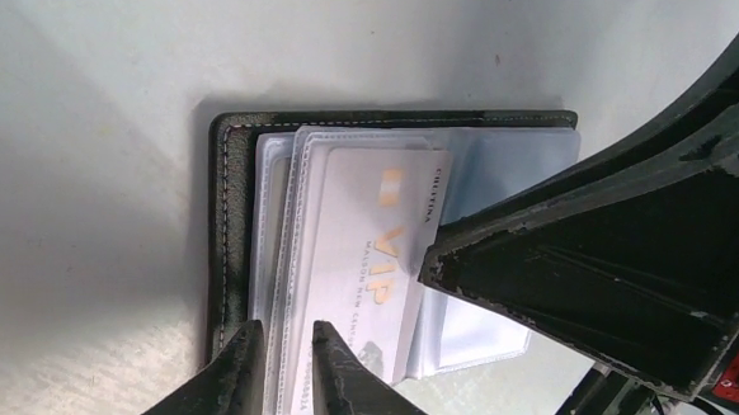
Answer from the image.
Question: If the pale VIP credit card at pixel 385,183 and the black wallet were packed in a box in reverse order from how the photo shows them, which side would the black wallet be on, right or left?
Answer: Right

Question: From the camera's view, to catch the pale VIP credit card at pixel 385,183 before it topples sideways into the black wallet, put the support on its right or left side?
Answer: Left

